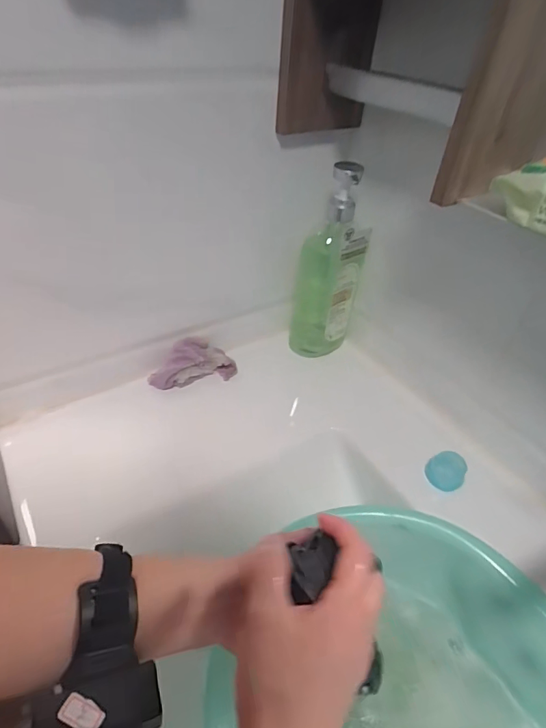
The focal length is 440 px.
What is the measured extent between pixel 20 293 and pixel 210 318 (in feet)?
0.819

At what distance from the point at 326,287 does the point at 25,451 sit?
44.7 cm

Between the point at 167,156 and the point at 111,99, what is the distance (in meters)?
0.086

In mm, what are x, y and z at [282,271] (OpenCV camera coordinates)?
(14, -138, 653)

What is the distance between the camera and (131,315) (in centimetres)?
56.6

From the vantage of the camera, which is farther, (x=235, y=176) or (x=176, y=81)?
(x=235, y=176)

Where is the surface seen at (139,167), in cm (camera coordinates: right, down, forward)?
(-14.4, -21.2, 47.3)

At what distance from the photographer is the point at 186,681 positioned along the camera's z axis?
411 mm

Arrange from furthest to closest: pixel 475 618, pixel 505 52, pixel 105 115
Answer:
pixel 475 618 → pixel 105 115 → pixel 505 52

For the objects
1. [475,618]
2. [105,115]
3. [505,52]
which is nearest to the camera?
[505,52]

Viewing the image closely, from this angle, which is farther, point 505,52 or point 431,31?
point 431,31

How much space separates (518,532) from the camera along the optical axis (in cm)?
51.4

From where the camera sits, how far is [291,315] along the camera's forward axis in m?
0.683

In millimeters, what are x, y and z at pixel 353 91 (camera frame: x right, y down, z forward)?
(87, -297, 478)

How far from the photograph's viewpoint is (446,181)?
35.3cm

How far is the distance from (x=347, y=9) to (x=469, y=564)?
0.565m

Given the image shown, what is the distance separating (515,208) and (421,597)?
1.363 feet

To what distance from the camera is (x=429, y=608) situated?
0.492m

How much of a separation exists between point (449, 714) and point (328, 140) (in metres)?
0.643

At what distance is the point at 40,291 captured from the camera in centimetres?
47.5

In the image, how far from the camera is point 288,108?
505 mm

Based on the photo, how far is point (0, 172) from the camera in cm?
38.3

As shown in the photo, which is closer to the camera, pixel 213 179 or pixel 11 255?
pixel 11 255
